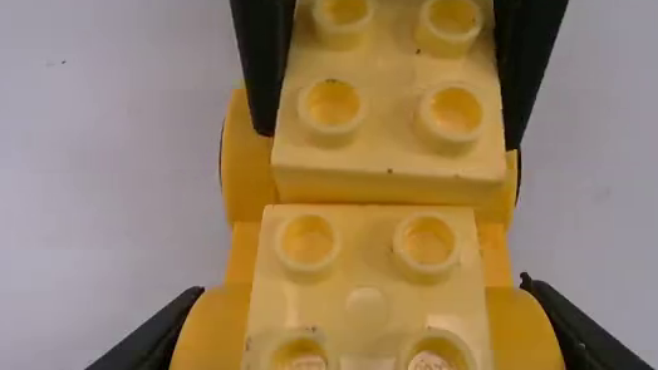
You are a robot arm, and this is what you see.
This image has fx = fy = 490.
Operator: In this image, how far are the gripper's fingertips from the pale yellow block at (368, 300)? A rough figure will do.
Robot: about 4 cm
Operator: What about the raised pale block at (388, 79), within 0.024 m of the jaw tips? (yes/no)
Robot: no
